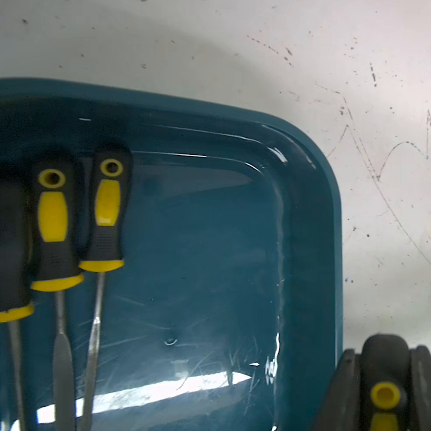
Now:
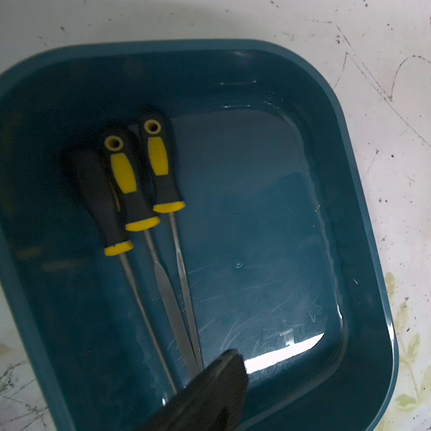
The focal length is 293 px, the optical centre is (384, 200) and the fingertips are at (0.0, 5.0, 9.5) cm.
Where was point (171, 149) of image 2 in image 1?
[126, 195]
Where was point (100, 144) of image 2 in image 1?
[32, 177]
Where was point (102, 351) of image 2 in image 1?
out of view
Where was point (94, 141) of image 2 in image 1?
[24, 172]
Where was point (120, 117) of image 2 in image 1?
[68, 143]
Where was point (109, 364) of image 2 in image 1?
out of view
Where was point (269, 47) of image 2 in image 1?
[278, 124]
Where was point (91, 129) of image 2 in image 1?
[23, 152]
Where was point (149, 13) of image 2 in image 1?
[145, 34]
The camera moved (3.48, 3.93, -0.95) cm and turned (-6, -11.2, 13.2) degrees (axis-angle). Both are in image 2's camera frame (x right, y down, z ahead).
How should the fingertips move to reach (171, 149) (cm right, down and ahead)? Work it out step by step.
Match in image 1: (126, 195)
Lens distortion: small
With the camera's turn undone = (126, 195) rotated by (6, 11.2, -13.2) degrees = (215, 212)
Shift in y = 212 − 149 = 63 px
Pixels from centre = 212 − 200 = 12 px
Depth = (focal length × move down − pixels from centre × move ahead) ÷ shift = (293 × 3.93 − 12 × (-0.95)) ÷ 63 = (1151.49 − (-11.4)) ÷ 63 = 1162.89 ÷ 63 = 18.5 cm
Right of the camera ≈ -13.5 cm
Down from the camera ≈ -3.0 cm
Offset = (right, down, depth) − fingertips = (-13.5, -3.0, 18.5) − (0.0, 5.0, 9.5) = (-13.5, -8.0, 9.0) cm
If I closed now, would that point be between the fingertips? no
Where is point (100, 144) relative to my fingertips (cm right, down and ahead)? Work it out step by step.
Match in image 1: (32, 177)
Lens distortion: small
With the camera's turn undone = (32, 177) rotated by (6, 11.2, -13.2) degrees = (146, 214)
Shift in y = 214 − 144 = 70 px
Pixels from centre = 214 − 200 = 14 px
Depth = (focal length × move down − pixels from centre × move ahead) ÷ shift = (293 × 3.93 − 14 × (-0.95)) ÷ 70 = (1151.49 − (-13.3)) ÷ 70 = 1164.79 ÷ 70 = 16.6 cm
Right of the camera ≈ -16.1 cm
Down from the camera ≈ -2.9 cm
Offset = (right, down, depth) − fingertips = (-16.1, -2.9, 16.6) − (0.0, 5.0, 9.5) = (-16.1, -7.9, 7.1) cm
If I closed now, would that point be between the fingertips? no
